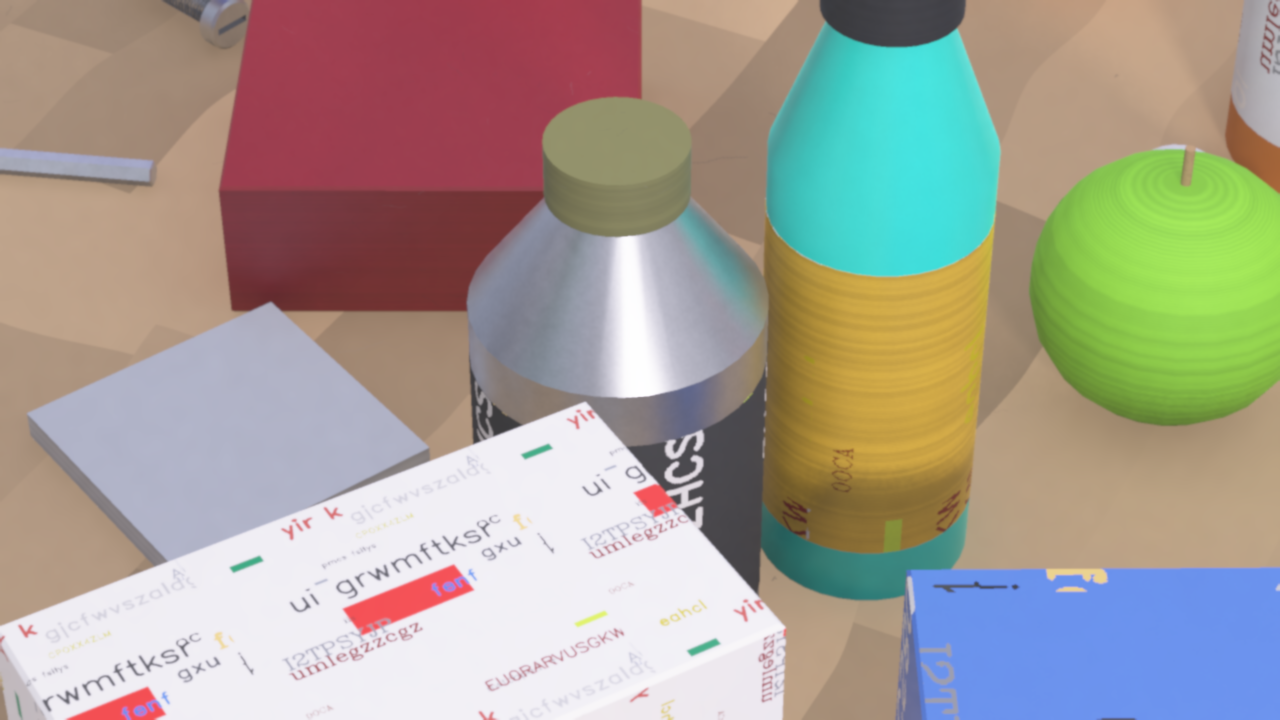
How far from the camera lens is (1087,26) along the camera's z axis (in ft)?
2.976

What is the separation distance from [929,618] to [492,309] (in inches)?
4.30

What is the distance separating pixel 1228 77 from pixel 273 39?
0.267 metres

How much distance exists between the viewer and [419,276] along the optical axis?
0.800 meters

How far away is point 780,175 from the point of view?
0.667 m

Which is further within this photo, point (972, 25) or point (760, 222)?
point (972, 25)

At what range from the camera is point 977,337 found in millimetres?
694

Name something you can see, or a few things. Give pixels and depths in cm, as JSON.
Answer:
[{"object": "tile", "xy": [223, 436], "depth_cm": 76.0}]

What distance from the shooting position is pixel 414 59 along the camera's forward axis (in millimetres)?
824

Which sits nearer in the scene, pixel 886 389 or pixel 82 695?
pixel 82 695

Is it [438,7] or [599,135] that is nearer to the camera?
[599,135]

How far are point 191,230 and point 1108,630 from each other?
0.305 meters

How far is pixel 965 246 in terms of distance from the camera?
26.37 inches

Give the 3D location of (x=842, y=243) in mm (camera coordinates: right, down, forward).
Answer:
(42, -24, 663)

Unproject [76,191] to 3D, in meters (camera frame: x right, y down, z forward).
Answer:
(-0.150, -0.045, 0.847)

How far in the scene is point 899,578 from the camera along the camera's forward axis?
2.378 ft

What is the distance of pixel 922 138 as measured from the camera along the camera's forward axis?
652 mm

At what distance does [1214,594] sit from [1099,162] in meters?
0.239
